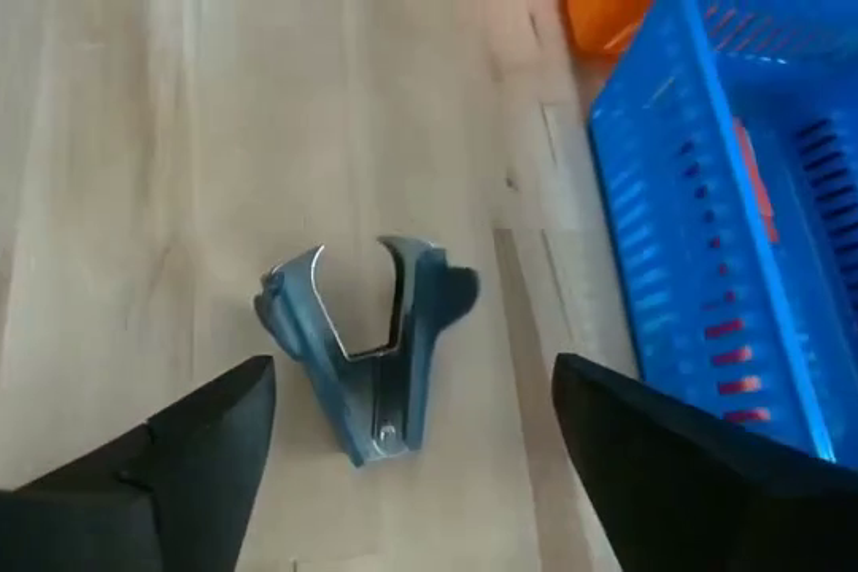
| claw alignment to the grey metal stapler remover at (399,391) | left by 4 mm, down by 13 mm |
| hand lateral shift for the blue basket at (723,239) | right by 75 mm |
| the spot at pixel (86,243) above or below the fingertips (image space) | above |
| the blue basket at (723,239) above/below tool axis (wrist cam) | up by 23 mm |
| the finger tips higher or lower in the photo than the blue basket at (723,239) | lower |
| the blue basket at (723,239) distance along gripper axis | 26 mm |
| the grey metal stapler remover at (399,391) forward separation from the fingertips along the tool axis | 14 mm |
